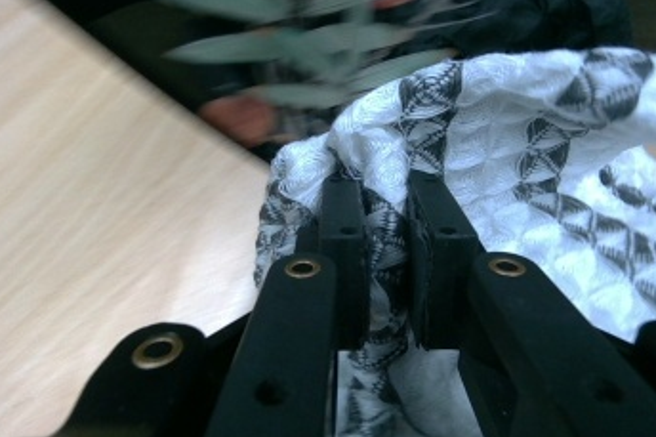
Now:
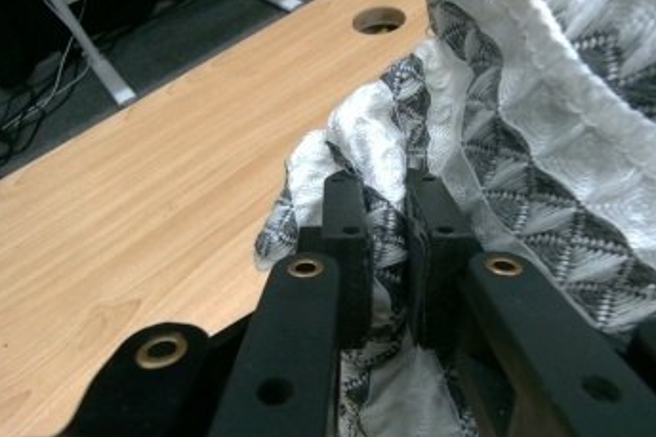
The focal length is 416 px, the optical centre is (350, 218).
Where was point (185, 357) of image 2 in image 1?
on the gripper
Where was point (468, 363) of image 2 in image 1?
on the gripper
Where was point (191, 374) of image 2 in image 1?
on the gripper
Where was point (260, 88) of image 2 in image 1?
out of view
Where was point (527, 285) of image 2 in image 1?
on the gripper
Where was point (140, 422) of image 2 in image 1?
on the gripper
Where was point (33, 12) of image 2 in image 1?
out of view
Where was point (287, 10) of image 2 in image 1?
out of view
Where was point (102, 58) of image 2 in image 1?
out of view
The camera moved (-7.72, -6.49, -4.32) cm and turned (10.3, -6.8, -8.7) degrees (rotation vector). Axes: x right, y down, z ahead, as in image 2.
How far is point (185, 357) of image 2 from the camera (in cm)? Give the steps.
In image 1: it moves with the camera, so can't triangulate
Depth by eye ≈ 5.8 cm
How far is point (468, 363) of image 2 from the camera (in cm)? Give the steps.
In image 1: it moves with the camera, so can't triangulate
Depth by eye ≈ 7.5 cm
